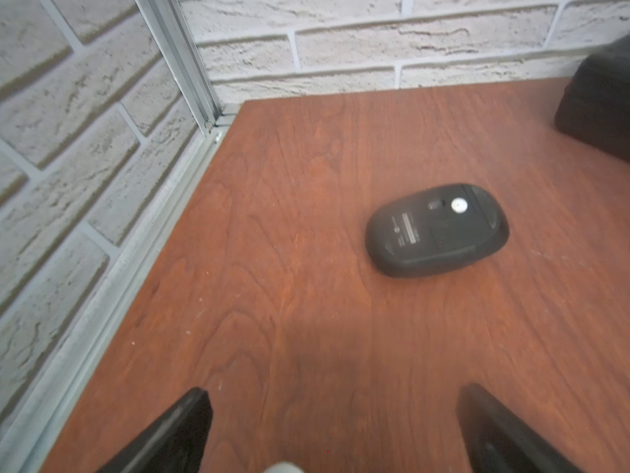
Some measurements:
So how long's the mouse seen at [436, 230]?
A: 0.17 m B: 0.03 m C: 0.10 m D: 0.05 m

C: 0.10 m

Measure the width of the mouse seen at [436, 230] from the image.
A: 0.10 m B: 0.06 m C: 0.03 m D: 0.17 m

B: 0.06 m

What's the camera's distance to the mouse seen at [436, 230]?
A: 0.11 m B: 0.18 m C: 0.30 m

B: 0.18 m

